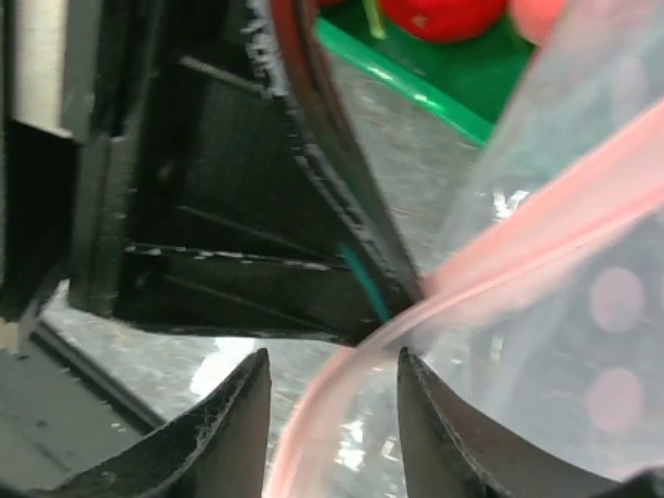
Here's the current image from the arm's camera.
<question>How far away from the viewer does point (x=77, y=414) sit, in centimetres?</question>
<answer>41.6</answer>
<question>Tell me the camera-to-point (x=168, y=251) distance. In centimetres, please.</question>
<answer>12.0</answer>
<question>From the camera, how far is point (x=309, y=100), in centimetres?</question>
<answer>10.6</answer>
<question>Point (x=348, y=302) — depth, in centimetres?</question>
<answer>13.9</answer>
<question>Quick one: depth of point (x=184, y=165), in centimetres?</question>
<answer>11.8</answer>
